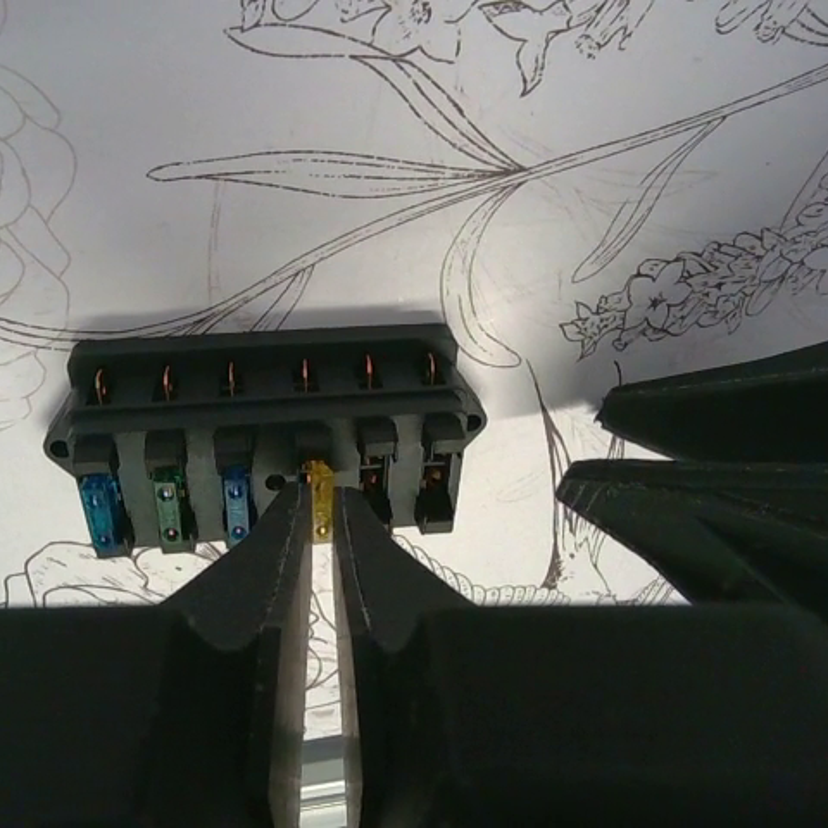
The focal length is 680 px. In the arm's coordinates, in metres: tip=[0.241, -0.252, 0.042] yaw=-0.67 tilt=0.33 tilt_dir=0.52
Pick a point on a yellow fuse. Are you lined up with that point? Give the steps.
Yellow fuse: pixel (319, 494)
Going straight down, the gripper lands at: (297, 475)
Offset right in the picture ≈ 0.004 m
Offset up in the picture ≈ 0.000 m
Picture right, in the arm's axes = (cos(yaw), sin(yaw)) = (cos(-0.67), sin(-0.67)) = (0.784, -0.621)
Picture up, in the arm's axes = (-sin(yaw), cos(yaw)) = (0.621, 0.784)
Move = offset right × picture right + offset up × picture up = 0.004 × (0.784, -0.621) + 0.000 × (0.621, 0.784) = (0.003, -0.002) m
Goal = tip + move = (0.241, -0.252) + (0.003, -0.002) = (0.244, -0.254) m
Length of the move = √(0.003² + (-0.002)²) = 0.004 m
Lined up (within 0.02 m)? 0.004 < 0.02, so yes
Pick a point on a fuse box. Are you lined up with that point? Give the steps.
Fuse box: pixel (266, 433)
Going straight down, the gripper lands at: (297, 475)
Offset right in the picture ≈ -0.006 m
Offset up in the picture ≈ 0.011 m
Picture right, in the arm's axes = (cos(yaw), sin(yaw)) = (cos(-0.67), sin(-0.67)) = (0.784, -0.621)
Picture up, in the arm's axes = (-sin(yaw), cos(yaw)) = (0.621, 0.784)
Move = offset right × picture right + offset up × picture up = -0.006 × (0.784, -0.621) + 0.011 × (0.621, 0.784) = (0.002, 0.012) m
Goal = tip + move = (0.241, -0.252) + (0.002, 0.012) = (0.243, -0.240) m
Length of the move = √(0.002² + 0.012²) = 0.012 m
Lined up (within 0.02 m)? 0.012 < 0.02, so yes
